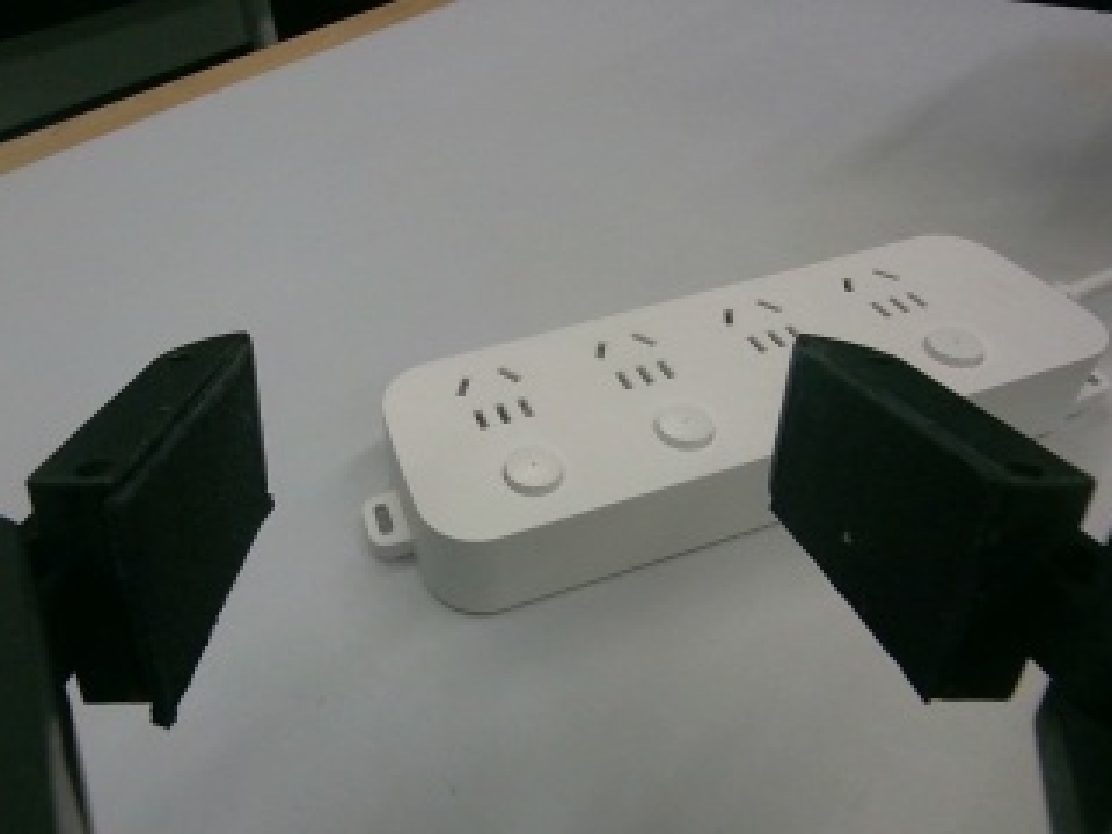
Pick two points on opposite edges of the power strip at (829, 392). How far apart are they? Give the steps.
Actual size ≈ 21.5 cm
Edges: (366, 511), (1100, 324)
Size in the image = √((1100 − 366)² + (511 − 324)²) = 757 px
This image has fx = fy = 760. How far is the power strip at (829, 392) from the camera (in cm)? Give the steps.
Distance = focal length × actual size / size in the image = 760 × 21.5 / 757 = 21.6 cm
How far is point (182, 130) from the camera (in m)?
0.44
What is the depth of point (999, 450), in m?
0.08
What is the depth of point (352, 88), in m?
0.47
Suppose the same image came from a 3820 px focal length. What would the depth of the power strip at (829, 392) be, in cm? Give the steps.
Distance = focal length × actual size / size in the image = 3820 × 21.5 / 757 = 108.5 cm
